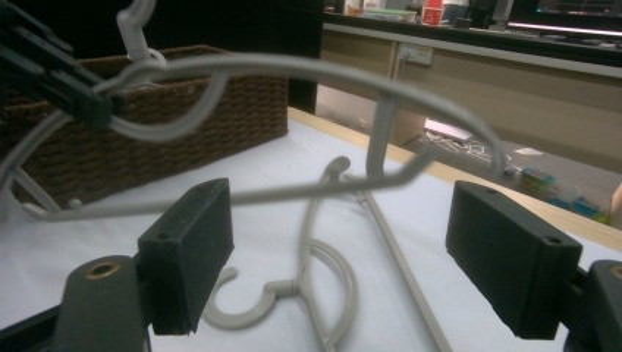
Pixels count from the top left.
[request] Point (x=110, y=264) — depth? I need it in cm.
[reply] Depth: 6.4 centimetres.
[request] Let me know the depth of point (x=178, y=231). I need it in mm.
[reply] 69 millimetres or so.
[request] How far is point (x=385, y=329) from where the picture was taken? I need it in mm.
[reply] 252 millimetres or so.
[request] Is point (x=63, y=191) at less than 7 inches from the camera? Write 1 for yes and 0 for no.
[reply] 0
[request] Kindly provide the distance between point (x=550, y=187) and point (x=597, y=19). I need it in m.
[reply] Estimated: 0.786 metres.
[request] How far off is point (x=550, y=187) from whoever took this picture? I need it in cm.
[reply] Point (x=550, y=187) sits about 165.2 centimetres away.
